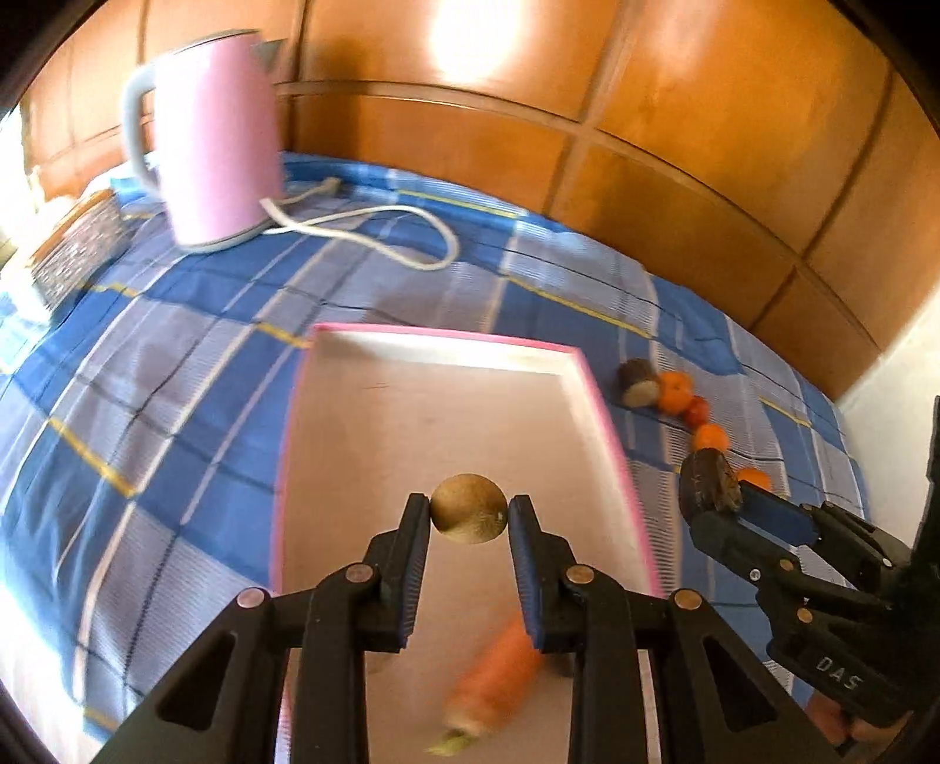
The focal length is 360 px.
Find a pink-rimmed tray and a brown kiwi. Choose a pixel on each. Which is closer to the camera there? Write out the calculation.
Pink-rimmed tray: at (594, 388), depth ≈ 23.8 cm
Brown kiwi: at (469, 509), depth ≈ 11.3 cm
Compare the depths: 11.3 < 23.8
Closer to the camera: brown kiwi
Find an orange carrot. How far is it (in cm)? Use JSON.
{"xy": [494, 682], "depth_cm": 11.8}
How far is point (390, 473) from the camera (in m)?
0.20
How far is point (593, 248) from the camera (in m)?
0.40
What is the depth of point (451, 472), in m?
0.20
